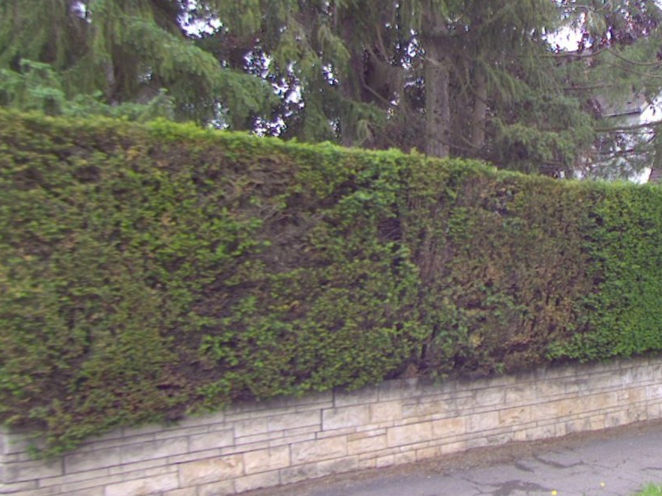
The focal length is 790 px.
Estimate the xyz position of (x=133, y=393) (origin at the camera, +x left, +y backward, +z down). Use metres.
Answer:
(1.14, -4.90, 0.83)

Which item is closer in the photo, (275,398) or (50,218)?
(50,218)

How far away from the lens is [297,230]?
5.46 m

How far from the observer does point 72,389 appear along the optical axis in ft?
15.5

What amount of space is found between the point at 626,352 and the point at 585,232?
4.27 ft

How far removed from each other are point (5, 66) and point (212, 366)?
11.4 ft

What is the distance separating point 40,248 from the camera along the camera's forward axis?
15.3 feet

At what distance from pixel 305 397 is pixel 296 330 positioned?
0.59 metres

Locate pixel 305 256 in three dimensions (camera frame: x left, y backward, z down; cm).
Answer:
(15, -561, 6)

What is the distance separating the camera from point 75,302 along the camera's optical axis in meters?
4.71

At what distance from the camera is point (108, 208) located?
472 cm

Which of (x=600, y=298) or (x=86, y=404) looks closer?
(x=86, y=404)

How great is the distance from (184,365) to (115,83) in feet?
9.70

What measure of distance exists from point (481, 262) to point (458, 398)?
1.13 m

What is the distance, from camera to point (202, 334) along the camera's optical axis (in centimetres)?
516

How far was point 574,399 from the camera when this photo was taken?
283 inches

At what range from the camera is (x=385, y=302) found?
5732 millimetres

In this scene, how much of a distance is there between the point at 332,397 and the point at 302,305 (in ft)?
2.29

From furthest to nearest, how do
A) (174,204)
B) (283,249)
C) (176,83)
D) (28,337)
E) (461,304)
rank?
1. (176,83)
2. (461,304)
3. (283,249)
4. (174,204)
5. (28,337)

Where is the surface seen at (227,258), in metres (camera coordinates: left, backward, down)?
(0.62, -5.10, 0.07)

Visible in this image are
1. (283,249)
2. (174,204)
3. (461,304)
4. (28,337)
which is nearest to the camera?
(28,337)

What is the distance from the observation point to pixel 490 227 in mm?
6237
